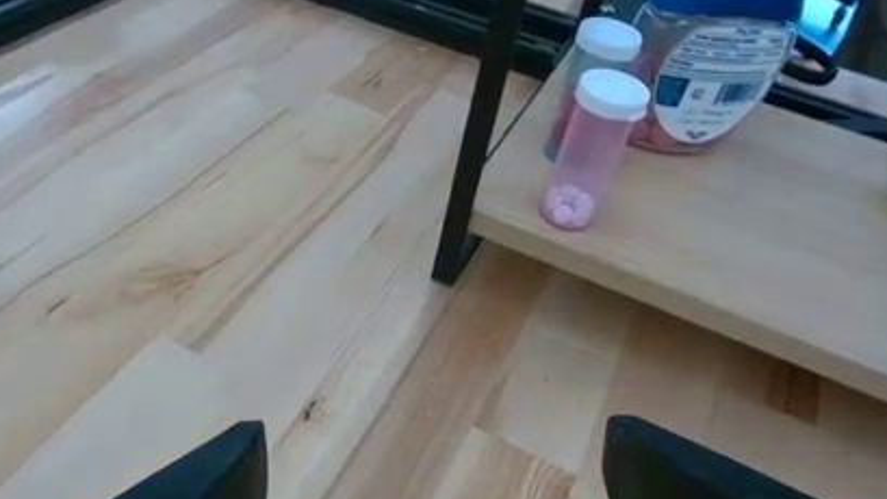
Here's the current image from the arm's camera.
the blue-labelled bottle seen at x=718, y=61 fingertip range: 11.3in.
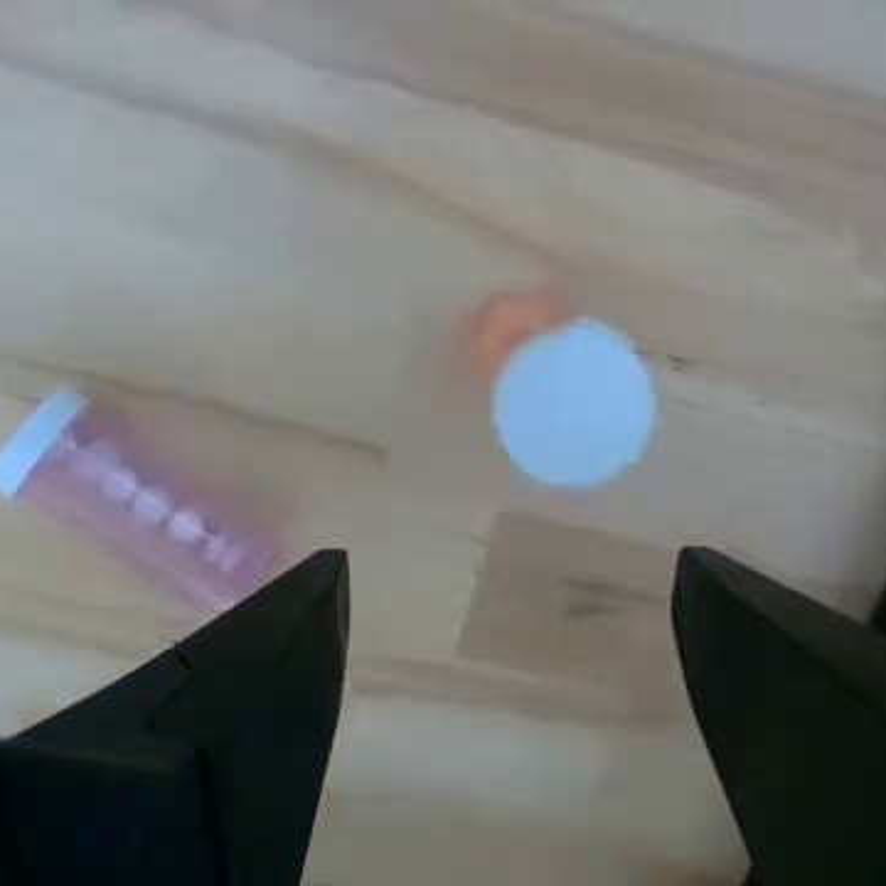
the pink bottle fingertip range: 4.8in.
